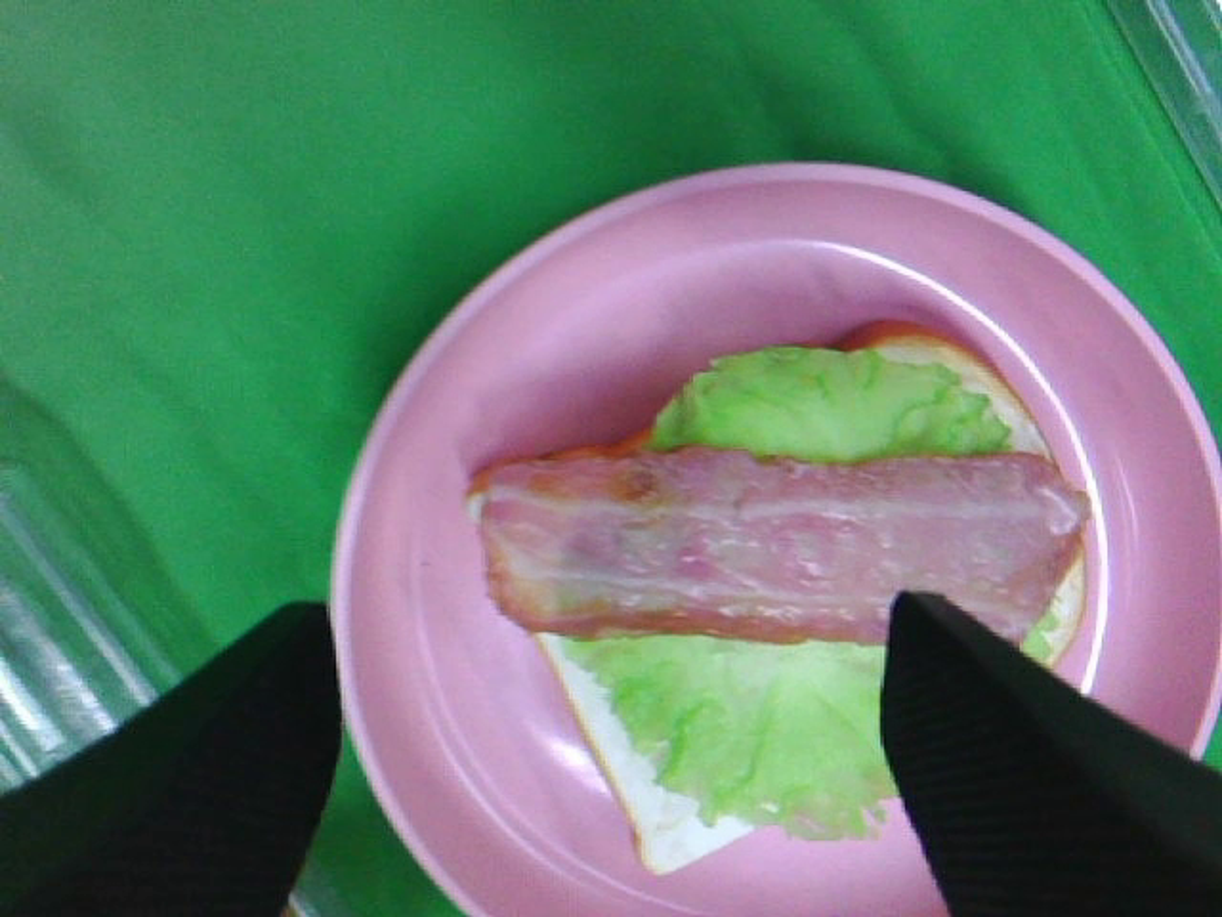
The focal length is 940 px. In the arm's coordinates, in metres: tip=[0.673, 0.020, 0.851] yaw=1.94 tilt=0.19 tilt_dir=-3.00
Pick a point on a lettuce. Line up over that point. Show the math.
Lettuce: pixel (760, 730)
Spot straight below the gripper: (581, 484)
Error right in the image: about 0.044 m
Error up in the image: about -0.061 m
Image right, in the arm's axes = (cos(yaw), sin(yaw)) = (cos(1.94), sin(1.94)) = (-0.361, 0.933)
Image up, in the arm's axes = (-sin(yaw), cos(yaw)) = (-0.933, -0.361)
Move = error right * image right + error up * image up = 0.044 * (-0.361, 0.933) + (-0.061) * (-0.933, -0.361) = (0.041, 0.063) m
Target = tip + move = (0.673, 0.020) + (0.041, 0.063) = (0.714, 0.083) m
Length of the move = sqrt(0.041^2 + 0.063^2) = 0.075 m
Lined up before the move (within 0.02 m)? 0.075 >= 0.02, so no
